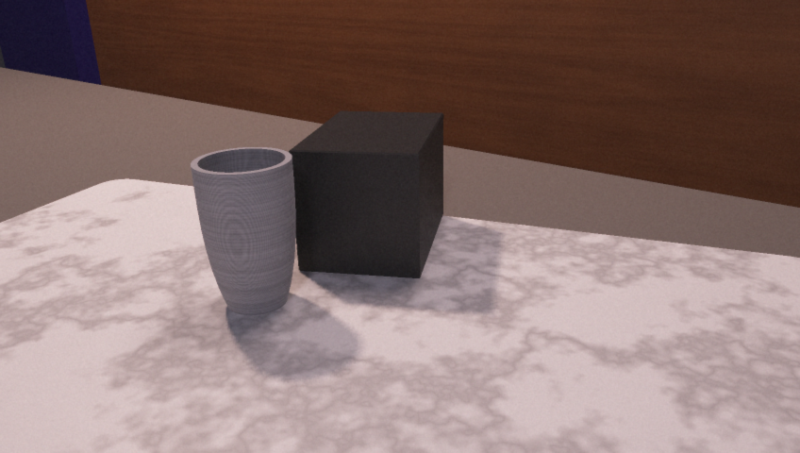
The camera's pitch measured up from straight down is 68 deg.
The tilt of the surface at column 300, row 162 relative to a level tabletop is 90 deg.
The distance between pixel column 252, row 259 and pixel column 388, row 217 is 0.078m.
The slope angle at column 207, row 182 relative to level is 90 deg.
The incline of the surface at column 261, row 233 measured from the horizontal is 87 deg.
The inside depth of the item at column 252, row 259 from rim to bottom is 0.067m.
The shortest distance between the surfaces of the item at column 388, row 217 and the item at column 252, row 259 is 0.015m.
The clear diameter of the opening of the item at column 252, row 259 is 0.041m.
